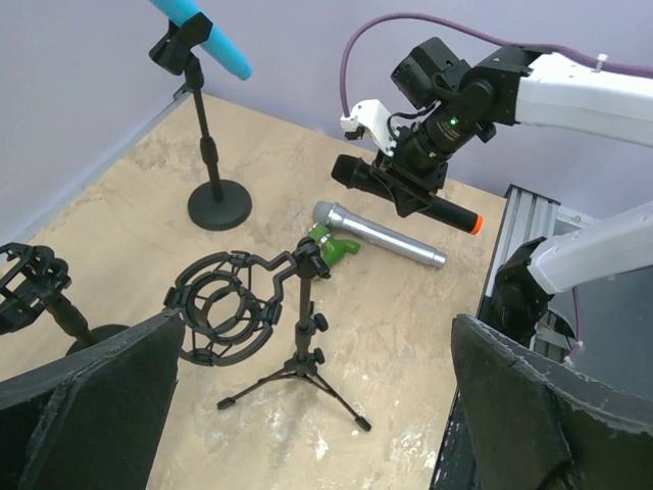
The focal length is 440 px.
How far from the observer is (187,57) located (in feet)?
1.772

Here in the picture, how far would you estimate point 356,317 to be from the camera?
0.668m

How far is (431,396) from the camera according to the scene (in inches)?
23.67

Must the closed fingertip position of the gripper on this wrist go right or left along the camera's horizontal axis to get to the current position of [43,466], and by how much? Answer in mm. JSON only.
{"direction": "left", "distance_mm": 47}

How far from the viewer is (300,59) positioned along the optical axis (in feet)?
2.795

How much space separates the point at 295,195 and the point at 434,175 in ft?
0.987

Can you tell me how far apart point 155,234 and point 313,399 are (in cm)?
38.2

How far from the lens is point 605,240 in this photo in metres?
0.458

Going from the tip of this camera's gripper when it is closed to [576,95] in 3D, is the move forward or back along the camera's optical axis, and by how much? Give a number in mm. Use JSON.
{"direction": "forward", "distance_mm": 244}

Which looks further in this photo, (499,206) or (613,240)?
(499,206)

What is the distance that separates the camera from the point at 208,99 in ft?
3.176

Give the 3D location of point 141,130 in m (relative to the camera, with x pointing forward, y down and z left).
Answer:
(0.896, -0.231, 0.373)

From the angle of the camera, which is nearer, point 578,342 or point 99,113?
point 578,342

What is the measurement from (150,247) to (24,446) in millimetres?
693

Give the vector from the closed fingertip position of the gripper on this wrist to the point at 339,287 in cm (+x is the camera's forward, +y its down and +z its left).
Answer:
(55.0, 4.2, -2.4)

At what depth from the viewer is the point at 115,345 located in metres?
0.108

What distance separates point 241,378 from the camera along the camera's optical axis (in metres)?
0.603

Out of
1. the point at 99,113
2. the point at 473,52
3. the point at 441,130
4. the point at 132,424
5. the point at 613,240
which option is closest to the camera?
the point at 132,424

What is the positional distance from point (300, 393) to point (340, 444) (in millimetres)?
84

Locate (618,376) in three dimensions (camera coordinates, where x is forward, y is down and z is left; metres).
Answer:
(0.625, 0.193, -0.431)

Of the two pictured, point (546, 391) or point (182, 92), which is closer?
point (546, 391)

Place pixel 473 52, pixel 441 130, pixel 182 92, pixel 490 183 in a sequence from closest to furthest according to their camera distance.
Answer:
pixel 441 130 → pixel 473 52 → pixel 490 183 → pixel 182 92

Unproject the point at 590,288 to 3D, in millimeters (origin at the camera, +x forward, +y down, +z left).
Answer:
(715, 73, -443)

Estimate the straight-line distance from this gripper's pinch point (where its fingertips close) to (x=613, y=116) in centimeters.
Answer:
37.7

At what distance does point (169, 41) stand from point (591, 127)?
18.48 inches

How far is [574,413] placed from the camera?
70mm

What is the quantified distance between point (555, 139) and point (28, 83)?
33.30 inches
